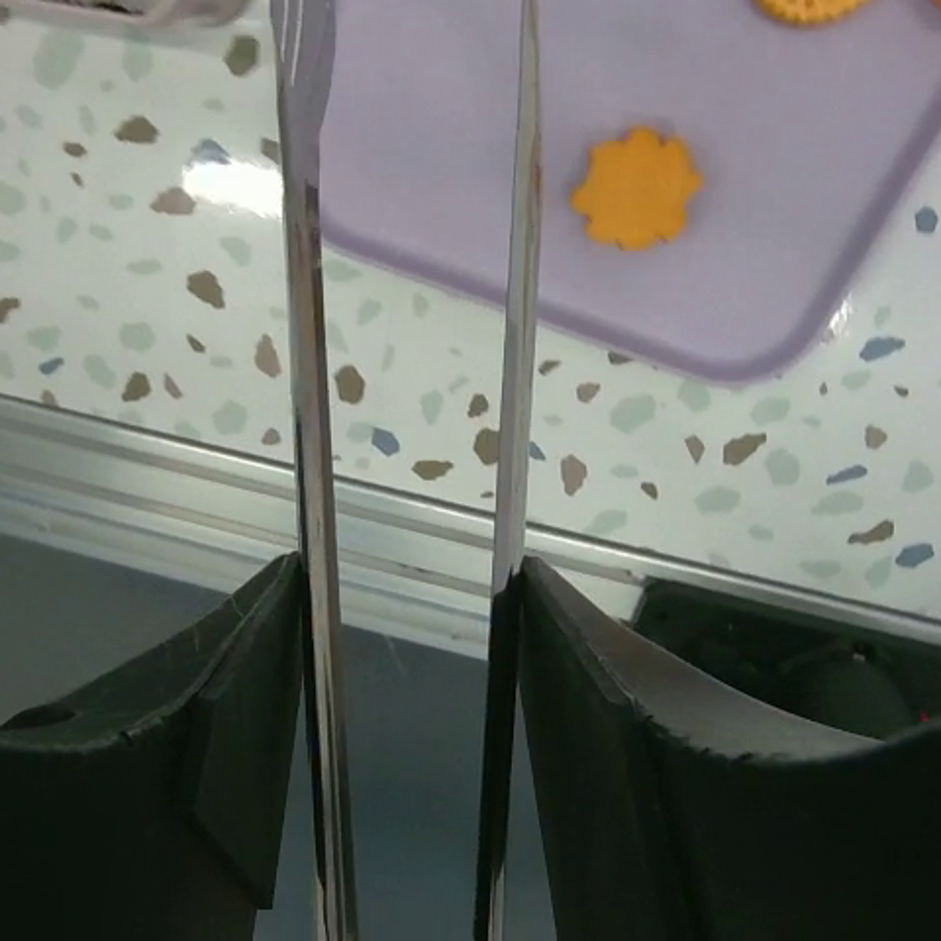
To fit around the orange cookie at (640, 187), the fingers should spread 3.8 centimeters.
Going straight from the orange cookie at (640, 187) to the lilac tray at (808, 126) covers 6.1 centimeters.
